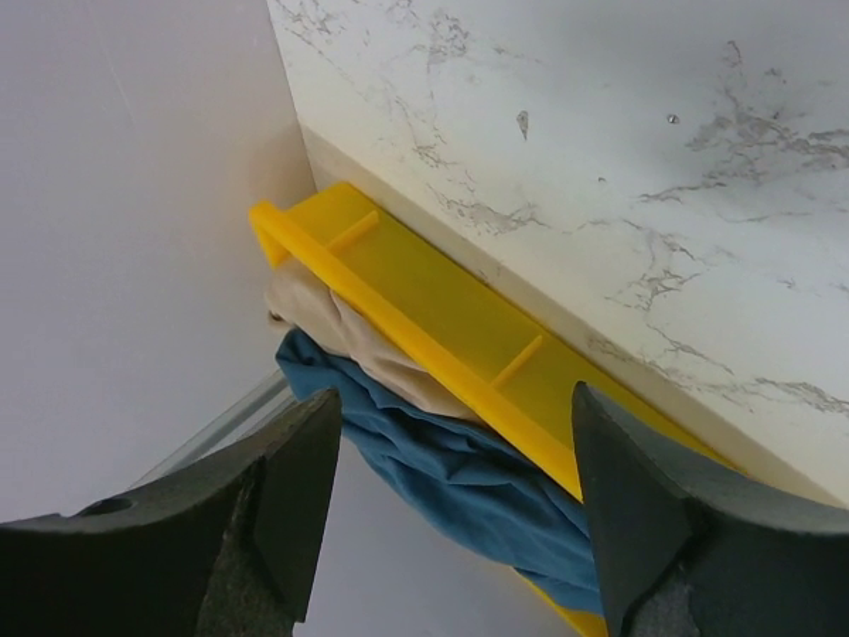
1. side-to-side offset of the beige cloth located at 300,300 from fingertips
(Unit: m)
Best guess: 0.093 meters left.
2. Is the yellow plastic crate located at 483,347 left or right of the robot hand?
Right, no doubt.
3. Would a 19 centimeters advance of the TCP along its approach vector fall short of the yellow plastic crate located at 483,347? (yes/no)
no
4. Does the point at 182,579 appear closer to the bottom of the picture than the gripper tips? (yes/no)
Yes.
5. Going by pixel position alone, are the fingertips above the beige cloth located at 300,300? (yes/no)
No.
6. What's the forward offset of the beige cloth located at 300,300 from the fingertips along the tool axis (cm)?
13.9 centimeters or so.
